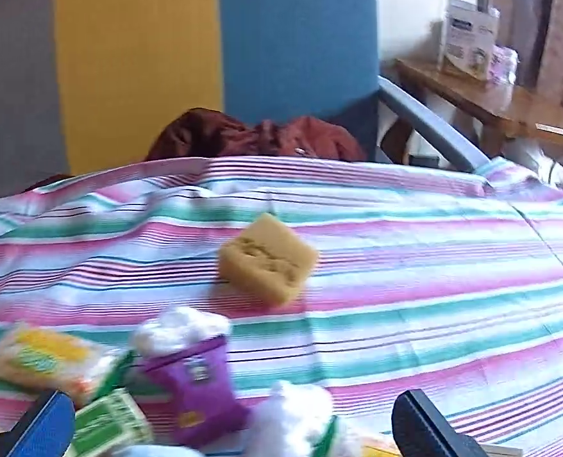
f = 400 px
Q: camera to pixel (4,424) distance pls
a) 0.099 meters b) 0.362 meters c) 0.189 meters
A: c)
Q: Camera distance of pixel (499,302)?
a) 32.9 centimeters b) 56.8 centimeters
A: a)
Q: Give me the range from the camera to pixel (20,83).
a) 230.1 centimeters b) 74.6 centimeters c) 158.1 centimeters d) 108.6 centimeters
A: b)
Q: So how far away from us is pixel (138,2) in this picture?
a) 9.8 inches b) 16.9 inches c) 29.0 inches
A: c)
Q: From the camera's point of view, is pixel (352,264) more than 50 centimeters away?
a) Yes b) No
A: b)
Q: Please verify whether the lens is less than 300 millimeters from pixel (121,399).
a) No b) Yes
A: b)
